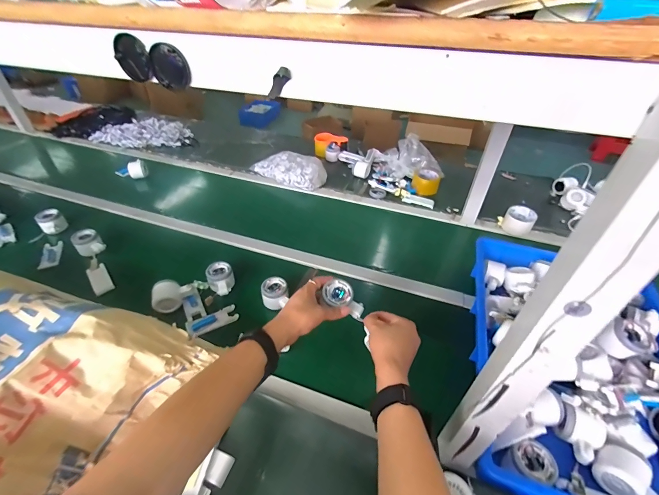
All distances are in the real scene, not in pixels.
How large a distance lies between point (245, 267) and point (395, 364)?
0.54 metres

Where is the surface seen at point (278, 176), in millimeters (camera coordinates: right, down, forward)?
(-194, -272, 1193)

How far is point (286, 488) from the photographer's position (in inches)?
18.03

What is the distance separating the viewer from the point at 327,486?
0.45 meters

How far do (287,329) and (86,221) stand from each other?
0.93 metres

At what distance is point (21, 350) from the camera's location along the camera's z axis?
1.455 ft

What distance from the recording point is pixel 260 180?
4.166ft

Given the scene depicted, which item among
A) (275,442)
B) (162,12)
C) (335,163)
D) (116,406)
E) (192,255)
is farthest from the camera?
(335,163)

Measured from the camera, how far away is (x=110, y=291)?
0.79 meters

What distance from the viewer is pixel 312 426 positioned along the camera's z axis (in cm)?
50.3

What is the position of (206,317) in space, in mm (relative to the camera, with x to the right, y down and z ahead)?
(-273, 156, 696)

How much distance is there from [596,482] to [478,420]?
274 mm

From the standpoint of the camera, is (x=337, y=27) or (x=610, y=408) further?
(x=610, y=408)

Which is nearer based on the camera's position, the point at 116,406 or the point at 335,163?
the point at 116,406

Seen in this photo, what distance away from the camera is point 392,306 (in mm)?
911

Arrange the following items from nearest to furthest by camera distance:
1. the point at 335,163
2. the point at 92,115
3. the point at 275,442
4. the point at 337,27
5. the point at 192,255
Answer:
1. the point at 337,27
2. the point at 275,442
3. the point at 192,255
4. the point at 335,163
5. the point at 92,115

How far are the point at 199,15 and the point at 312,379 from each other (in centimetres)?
61.0

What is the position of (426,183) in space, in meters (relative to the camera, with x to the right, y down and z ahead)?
(0.364, -0.239, 1.171)

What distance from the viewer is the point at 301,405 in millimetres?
526

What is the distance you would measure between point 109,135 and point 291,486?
5.938 ft

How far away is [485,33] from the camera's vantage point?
18.4cm

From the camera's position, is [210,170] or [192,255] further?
[210,170]

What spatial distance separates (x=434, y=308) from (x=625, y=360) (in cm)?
39.1
